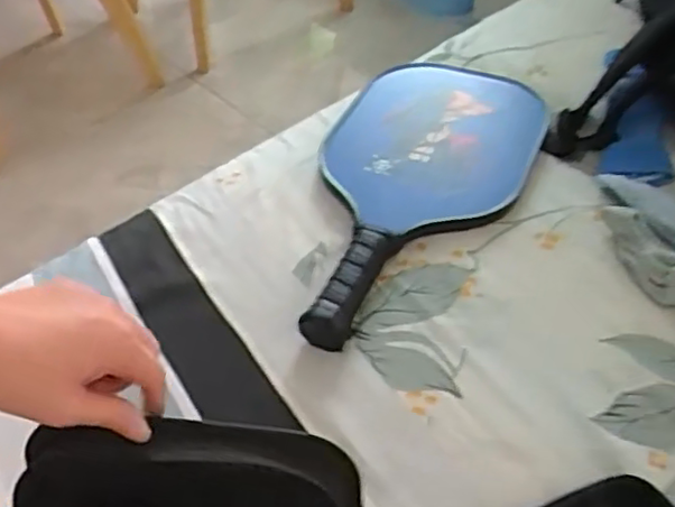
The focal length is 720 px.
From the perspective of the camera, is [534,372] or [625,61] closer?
[534,372]

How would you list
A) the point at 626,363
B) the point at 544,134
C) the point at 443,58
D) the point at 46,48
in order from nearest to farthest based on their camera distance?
the point at 626,363, the point at 544,134, the point at 443,58, the point at 46,48

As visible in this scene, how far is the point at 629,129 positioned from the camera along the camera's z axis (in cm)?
72.8

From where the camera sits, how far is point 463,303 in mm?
588

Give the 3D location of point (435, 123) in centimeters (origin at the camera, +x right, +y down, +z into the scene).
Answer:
(9.9, -13.1, 73.0)

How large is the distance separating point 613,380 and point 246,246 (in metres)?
0.324

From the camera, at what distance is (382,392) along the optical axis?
53.3 cm

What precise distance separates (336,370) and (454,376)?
88 millimetres

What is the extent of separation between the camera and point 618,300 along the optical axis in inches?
22.87

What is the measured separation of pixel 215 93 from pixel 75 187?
0.373 m

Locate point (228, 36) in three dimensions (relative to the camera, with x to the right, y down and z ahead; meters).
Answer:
(-0.283, -0.562, 1.872)

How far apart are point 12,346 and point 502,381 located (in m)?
0.341

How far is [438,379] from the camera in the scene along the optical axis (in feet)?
1.765

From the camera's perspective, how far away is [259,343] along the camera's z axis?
0.573 m

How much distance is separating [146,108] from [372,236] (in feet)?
3.502

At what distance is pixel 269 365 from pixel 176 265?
0.467 ft

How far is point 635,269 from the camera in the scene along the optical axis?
1.939ft

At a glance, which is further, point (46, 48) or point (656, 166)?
point (46, 48)

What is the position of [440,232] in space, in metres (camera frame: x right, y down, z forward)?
(0.091, -0.018, 0.638)

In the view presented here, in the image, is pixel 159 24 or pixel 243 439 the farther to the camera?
pixel 159 24

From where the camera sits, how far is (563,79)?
818mm

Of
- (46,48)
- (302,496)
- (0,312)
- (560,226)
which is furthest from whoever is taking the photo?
(46,48)

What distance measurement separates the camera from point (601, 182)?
2.238 ft
